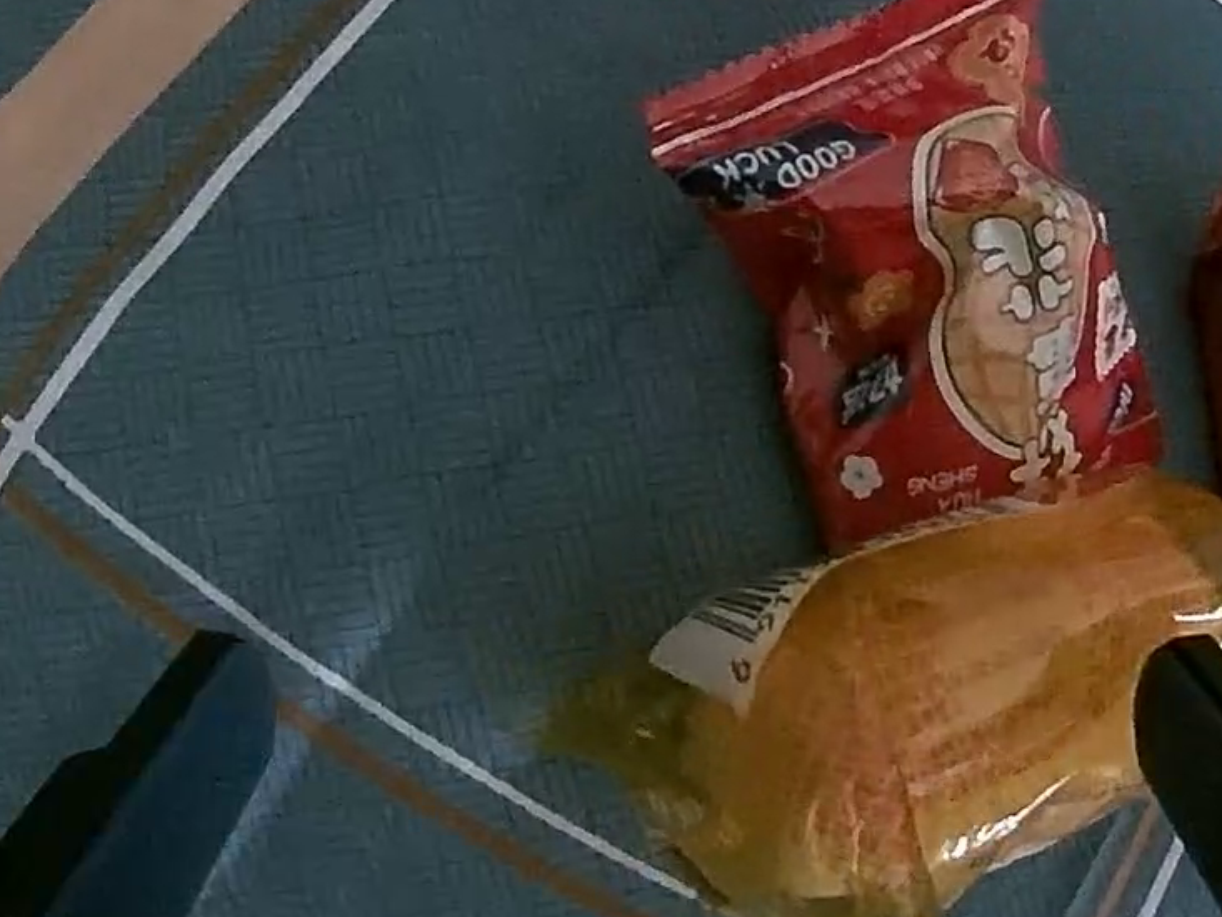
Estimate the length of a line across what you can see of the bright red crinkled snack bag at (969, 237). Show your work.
True size ≈ 5.0 cm
Edges: (763, 303), (1087, 201)
Size in pixels = √((1087 - 763)² + (303 - 201)²) = 340 px
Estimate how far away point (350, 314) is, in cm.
14.7
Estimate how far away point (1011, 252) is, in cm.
13.5
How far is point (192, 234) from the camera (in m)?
0.144
